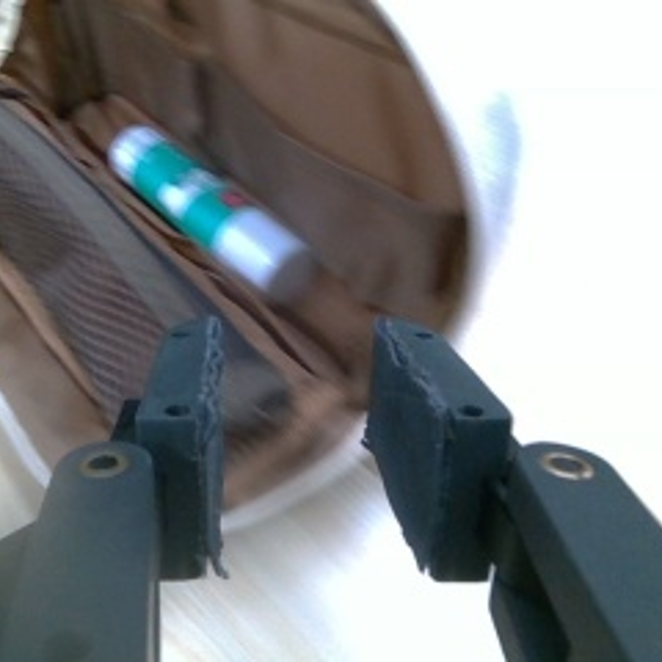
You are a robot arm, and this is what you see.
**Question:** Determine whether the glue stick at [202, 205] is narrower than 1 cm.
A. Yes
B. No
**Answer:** B

